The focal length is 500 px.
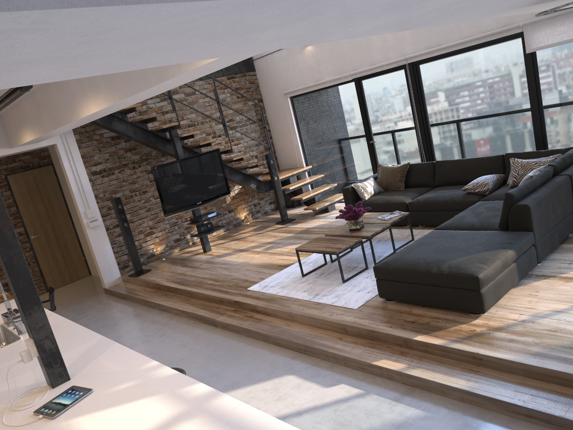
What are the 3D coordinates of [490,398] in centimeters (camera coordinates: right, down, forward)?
(124, 106, 301)

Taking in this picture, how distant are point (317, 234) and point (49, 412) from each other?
16.8 ft

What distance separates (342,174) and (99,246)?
13.8ft

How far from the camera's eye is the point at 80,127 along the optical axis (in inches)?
287

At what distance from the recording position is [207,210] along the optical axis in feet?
28.7

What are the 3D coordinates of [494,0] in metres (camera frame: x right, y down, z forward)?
(0.80, -0.86, 1.91)

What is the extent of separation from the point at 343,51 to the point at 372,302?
476 centimetres

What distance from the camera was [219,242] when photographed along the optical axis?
8.27m

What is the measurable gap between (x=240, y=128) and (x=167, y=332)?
375 cm

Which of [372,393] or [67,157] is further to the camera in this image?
[67,157]

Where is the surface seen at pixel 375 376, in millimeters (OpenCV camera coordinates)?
(662, 1148, 3702)

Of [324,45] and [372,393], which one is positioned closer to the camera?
[372,393]

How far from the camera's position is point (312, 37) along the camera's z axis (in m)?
1.66

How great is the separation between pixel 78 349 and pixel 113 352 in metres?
0.35

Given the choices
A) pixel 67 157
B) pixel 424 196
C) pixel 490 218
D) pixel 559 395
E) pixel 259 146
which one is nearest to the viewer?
pixel 559 395

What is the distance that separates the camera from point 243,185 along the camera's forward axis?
8.66m

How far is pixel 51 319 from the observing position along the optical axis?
3925mm

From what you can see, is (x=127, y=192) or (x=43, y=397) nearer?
(x=43, y=397)

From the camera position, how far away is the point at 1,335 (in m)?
4.17

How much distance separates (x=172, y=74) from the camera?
331cm

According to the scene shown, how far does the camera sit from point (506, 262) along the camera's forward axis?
3924 millimetres

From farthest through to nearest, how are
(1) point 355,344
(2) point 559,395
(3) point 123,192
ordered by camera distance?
1. (3) point 123,192
2. (1) point 355,344
3. (2) point 559,395

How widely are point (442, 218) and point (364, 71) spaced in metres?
2.87
